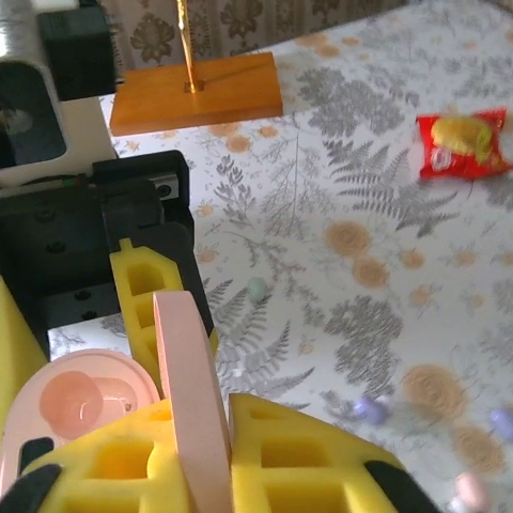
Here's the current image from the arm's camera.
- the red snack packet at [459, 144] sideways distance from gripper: Right: 0.245 metres.
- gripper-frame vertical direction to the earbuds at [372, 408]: Down.
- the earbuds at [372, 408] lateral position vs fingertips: Right: 0.113 metres.
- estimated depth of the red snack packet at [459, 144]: 0.398 metres.
